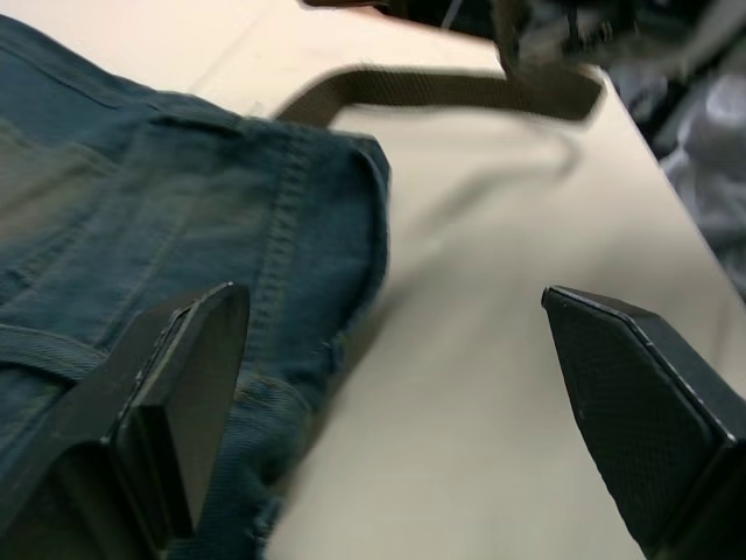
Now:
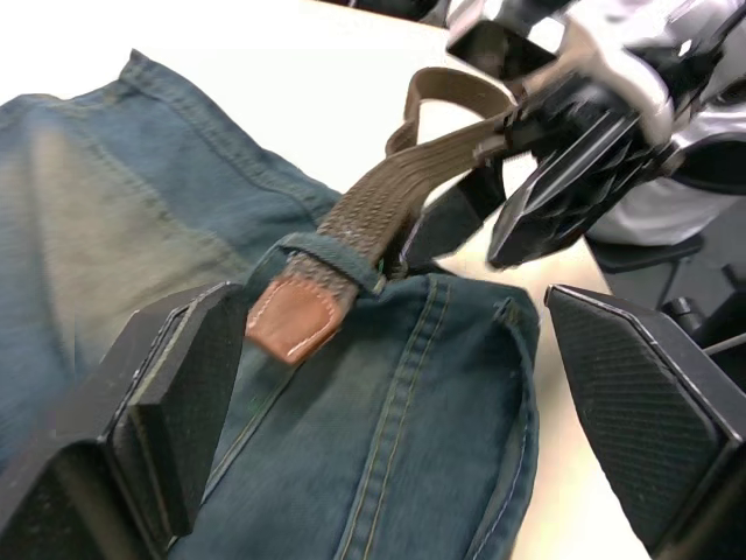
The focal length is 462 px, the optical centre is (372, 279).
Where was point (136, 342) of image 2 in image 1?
on the gripper
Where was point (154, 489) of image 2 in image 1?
on the gripper
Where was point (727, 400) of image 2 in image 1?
on the gripper
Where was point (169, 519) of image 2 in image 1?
on the gripper
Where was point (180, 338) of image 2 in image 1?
on the gripper
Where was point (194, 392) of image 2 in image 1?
on the gripper
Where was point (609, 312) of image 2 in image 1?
on the gripper
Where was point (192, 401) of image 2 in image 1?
on the gripper
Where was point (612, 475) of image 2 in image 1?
on the gripper
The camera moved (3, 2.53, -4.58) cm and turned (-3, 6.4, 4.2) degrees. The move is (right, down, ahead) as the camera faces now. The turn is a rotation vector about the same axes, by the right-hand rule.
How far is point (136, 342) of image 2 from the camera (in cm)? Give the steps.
In image 1: it moves with the camera, so can't triangulate
Depth ≈ 6.7 cm
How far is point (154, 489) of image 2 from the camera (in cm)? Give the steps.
In image 1: it moves with the camera, so can't triangulate
Depth ≈ 6.4 cm
